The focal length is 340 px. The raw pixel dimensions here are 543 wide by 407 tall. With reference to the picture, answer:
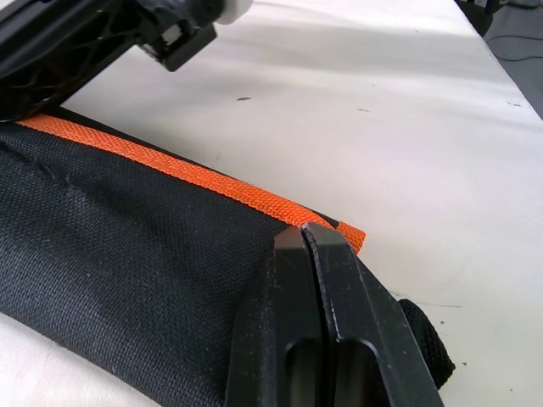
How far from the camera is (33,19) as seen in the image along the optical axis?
4.12 inches

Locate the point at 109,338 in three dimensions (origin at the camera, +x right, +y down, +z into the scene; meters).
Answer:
(-0.039, 0.033, 0.079)

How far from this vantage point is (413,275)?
11.5 cm

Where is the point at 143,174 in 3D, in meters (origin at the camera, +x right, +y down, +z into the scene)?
(-0.043, -0.010, 0.112)

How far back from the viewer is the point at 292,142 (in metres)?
0.15

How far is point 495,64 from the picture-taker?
22.9 cm

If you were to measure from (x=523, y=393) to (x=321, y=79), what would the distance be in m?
0.16

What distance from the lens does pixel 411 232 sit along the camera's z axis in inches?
4.99

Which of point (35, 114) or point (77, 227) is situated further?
point (35, 114)

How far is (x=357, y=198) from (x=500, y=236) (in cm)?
5.7

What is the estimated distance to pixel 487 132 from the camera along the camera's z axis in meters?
0.17

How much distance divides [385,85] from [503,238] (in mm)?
107

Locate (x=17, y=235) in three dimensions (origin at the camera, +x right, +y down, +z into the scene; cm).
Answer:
(-7.0, 0.9, 9.1)

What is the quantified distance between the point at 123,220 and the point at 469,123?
7.00 inches

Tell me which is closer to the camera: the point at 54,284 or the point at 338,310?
the point at 338,310

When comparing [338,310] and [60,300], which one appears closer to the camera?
[338,310]

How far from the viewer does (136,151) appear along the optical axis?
0.12 meters

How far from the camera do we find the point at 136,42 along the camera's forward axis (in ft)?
0.41

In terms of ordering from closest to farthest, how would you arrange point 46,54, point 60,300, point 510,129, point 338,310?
point 338,310 → point 60,300 → point 46,54 → point 510,129

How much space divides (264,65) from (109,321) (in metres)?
0.16

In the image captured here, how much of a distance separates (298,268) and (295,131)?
0.10 metres

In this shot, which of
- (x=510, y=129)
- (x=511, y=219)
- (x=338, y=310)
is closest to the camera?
(x=338, y=310)

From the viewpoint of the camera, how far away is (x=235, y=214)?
0.352 ft
